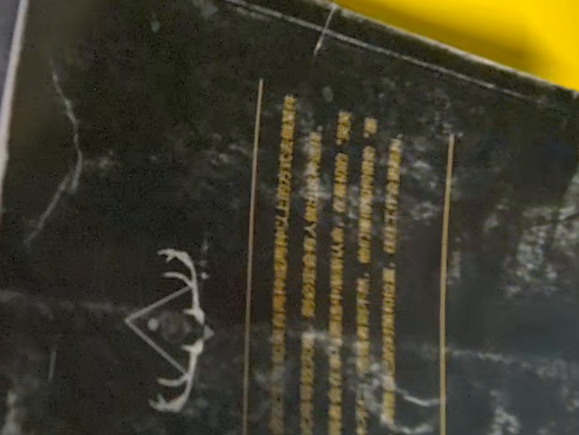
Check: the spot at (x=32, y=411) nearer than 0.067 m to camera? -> no
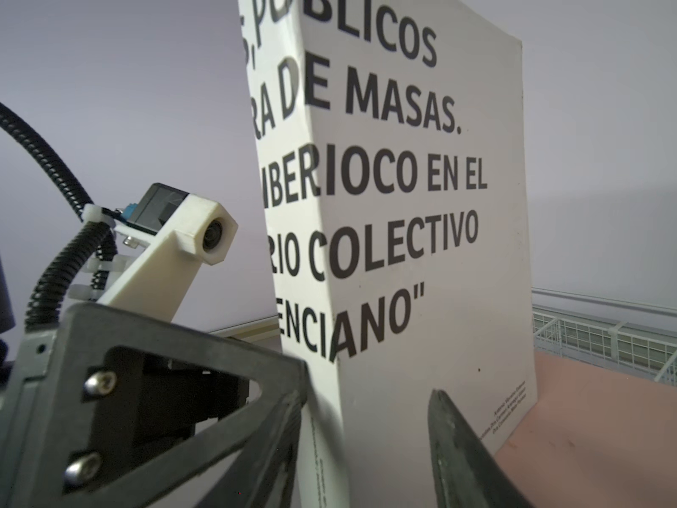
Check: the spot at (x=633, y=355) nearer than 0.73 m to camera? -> yes
